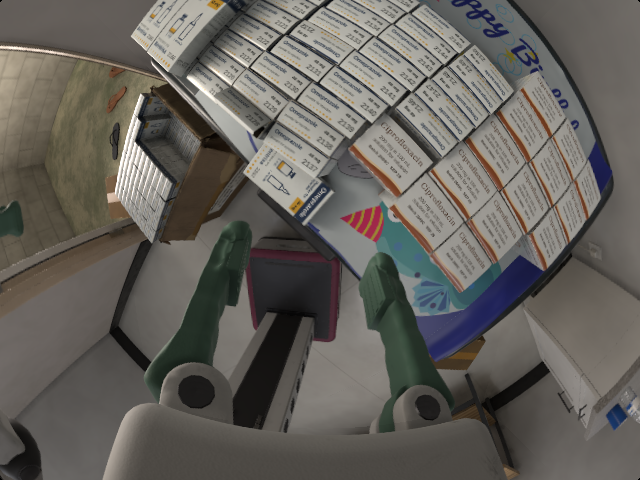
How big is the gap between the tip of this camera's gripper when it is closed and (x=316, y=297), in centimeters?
82.1

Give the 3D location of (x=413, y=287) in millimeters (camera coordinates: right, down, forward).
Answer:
(153, 78, 369)

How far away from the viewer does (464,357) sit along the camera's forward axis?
989 millimetres

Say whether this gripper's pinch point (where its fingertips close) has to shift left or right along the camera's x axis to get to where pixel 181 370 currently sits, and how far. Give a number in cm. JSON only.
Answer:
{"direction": "left", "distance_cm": 2.8}

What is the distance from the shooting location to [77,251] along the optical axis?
717 millimetres

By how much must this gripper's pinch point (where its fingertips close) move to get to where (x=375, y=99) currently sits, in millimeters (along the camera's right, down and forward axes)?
(57, -141, 56)

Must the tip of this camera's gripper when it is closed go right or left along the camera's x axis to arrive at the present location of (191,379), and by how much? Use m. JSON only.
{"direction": "left", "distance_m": 0.025}

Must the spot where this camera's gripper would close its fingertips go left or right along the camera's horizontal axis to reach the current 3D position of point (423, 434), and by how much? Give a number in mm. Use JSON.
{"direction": "right", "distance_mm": 29}

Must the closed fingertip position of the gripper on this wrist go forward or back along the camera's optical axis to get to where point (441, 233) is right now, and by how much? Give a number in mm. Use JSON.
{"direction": "forward", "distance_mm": 89}

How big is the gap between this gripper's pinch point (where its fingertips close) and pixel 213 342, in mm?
75

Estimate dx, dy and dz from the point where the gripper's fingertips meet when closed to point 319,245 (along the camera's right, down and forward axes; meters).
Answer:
(0.005, 0.003, 0.524)

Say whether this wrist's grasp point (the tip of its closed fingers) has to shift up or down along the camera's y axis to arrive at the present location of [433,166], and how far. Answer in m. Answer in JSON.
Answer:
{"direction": "up", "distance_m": 0.084}

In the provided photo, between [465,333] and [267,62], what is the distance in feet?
1.67

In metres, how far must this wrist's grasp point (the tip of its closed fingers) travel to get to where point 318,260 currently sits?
0.75

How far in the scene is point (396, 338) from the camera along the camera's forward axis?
0.09 meters

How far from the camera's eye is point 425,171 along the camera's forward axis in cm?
22.1

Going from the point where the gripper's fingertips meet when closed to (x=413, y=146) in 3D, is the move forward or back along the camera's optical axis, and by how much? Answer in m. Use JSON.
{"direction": "forward", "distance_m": 0.069}

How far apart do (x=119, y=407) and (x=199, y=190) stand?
2164 mm

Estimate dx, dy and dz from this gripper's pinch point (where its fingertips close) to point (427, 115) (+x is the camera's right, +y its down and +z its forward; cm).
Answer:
(10.7, -12.8, 5.3)

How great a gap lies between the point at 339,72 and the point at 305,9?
9.0 centimetres
